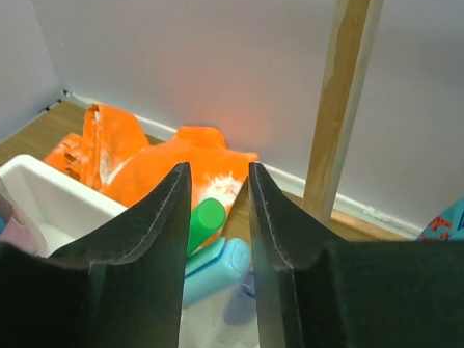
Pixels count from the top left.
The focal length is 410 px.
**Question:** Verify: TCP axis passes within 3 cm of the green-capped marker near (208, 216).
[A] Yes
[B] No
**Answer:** B

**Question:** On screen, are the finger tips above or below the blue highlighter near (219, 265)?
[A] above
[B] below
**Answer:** A

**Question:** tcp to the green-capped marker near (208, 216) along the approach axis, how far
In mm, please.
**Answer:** 10 mm

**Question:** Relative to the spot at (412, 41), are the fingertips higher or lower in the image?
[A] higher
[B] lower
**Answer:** B

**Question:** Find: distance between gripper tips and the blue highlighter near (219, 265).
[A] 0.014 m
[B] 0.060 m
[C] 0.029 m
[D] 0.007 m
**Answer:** B

